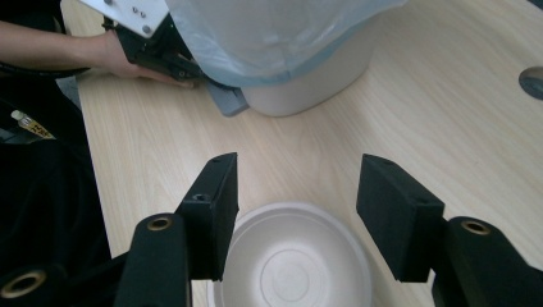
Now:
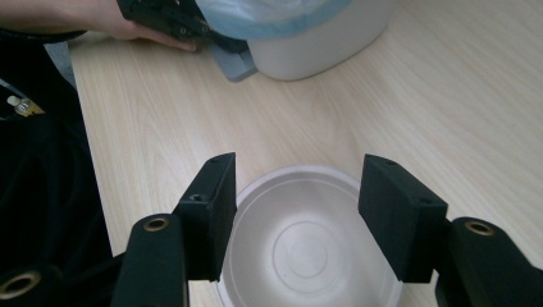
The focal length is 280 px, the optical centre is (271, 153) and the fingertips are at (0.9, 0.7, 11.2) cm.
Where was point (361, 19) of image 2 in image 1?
[342, 66]
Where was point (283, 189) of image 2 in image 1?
[270, 222]
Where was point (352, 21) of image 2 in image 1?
[334, 67]
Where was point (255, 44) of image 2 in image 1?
[247, 88]
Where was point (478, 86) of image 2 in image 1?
[447, 125]
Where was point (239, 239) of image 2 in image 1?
[230, 265]
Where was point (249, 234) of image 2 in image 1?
[239, 262]
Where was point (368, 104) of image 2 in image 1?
[348, 139]
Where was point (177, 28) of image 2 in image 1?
[176, 72]
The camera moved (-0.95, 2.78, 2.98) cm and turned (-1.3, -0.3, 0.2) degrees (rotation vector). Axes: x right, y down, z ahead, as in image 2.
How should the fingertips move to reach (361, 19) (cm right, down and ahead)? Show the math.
Match in image 1: (342, 66)
Lens distortion: small
Without the rotation = (342, 66) rotated by (1.3, 0.3, -0.2) degrees = (344, 59)
Parallax in y = 59 - 19 = 40 px
Pixels from centre = 59 - 153 = -94 px
Depth = (focal length * move down - pixels from centre * move ahead) / parallax = (280 * 2.78 - (-94) * 2.98) / 40 = (778.4 - (-280.12)) / 40 = 1058.52 / 40 = 26.5 cm
Right of the camera ~ 8.7 cm
Down from the camera ~ -12.8 cm
From the fingertips = (right, down, depth) - fingertips = (8.7, -12.8, 26.5) - (0.9, 0.7, 11.2) = (7.8, -13.5, 15.3) cm
Between the fingers? no
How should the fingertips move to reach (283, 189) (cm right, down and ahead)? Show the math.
Match in image 1: (270, 222)
Lens distortion: small
Without the rotation = (270, 222) rotated by (1.3, 0.3, -0.2) degrees = (272, 215)
Parallax in y = 215 - 189 = 26 px
Pixels from centre = 215 - 153 = 62 px
Depth = (focal length * move down - pixels from centre * move ahead) / parallax = (280 * 2.78 - 62 * 2.98) / 26 = (778.4 - 184.76) / 26 = 593.64 / 26 = 22.8 cm
Right of the camera = (x - centre x) * depth / focal length = (283 - 271) * 22.8 / 280 = 1.0 cm
Down from the camera = (y - centre y) * depth / focal length = (189 - 153) * 22.8 / 280 = 2.9 cm
From the fingertips = (right, down, depth) - fingertips = (1.0, 2.9, 22.8) - (0.9, 0.7, 11.2) = (0.1, 2.2, 11.6) cm
Between the fingers? no
